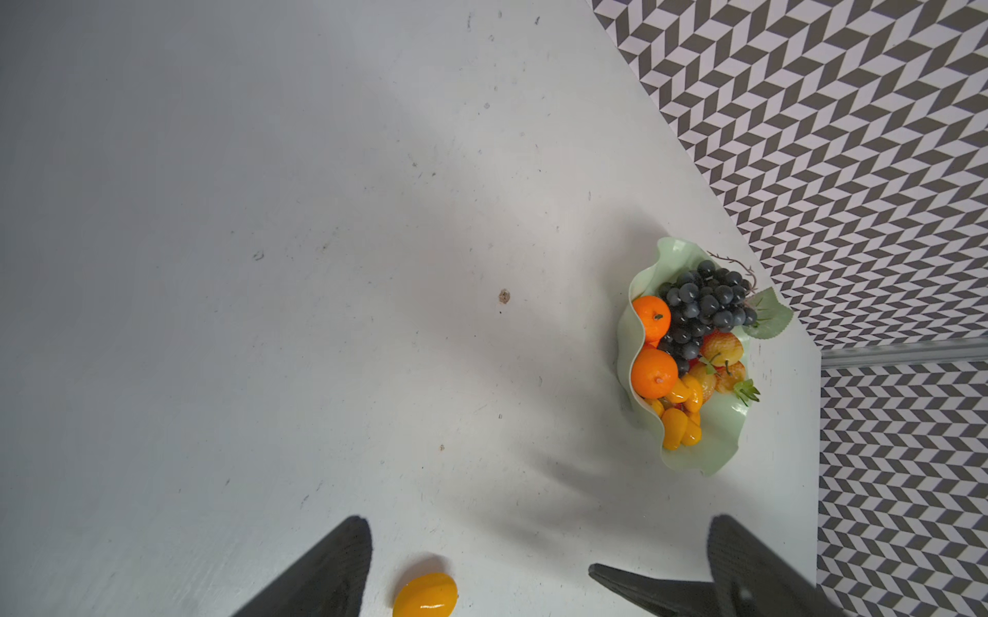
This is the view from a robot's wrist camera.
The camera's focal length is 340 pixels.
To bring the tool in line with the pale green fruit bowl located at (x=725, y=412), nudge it right.
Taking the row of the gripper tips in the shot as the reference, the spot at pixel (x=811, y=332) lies above it.
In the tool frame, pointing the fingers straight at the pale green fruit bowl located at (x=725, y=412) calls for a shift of 23.4 centimetres right and 17.1 centimetres down.
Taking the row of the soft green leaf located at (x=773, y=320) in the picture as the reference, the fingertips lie below it.
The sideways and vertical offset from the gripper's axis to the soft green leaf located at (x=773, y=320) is 26.8 centimetres right and 7.1 centimetres down.
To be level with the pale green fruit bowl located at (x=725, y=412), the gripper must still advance 24.9 centimetres.
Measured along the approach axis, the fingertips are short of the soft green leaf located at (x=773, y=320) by 26.9 centimetres.
